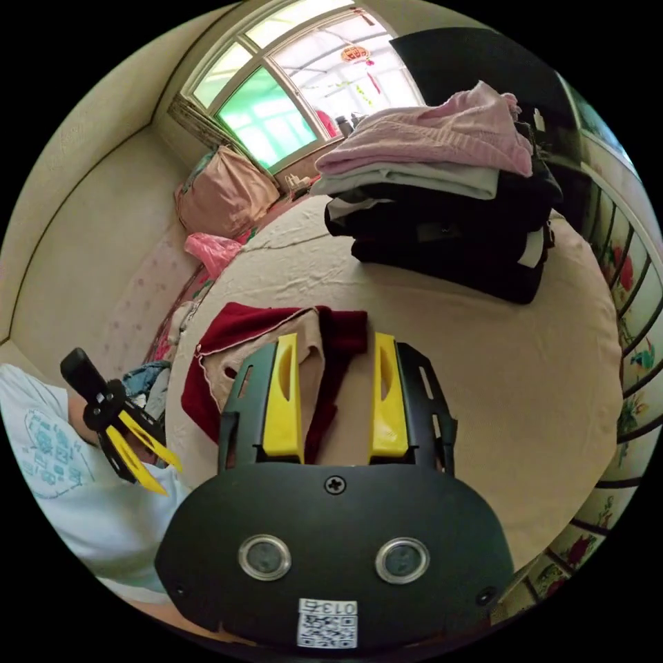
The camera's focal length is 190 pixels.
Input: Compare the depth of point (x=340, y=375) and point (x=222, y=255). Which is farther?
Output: point (x=222, y=255)
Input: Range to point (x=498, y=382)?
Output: 18.2cm
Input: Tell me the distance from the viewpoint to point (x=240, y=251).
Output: 92.3cm
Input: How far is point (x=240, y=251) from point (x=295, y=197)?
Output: 78.7cm
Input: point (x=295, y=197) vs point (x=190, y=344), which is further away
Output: point (x=295, y=197)
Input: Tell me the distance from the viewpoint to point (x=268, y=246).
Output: 72.9cm
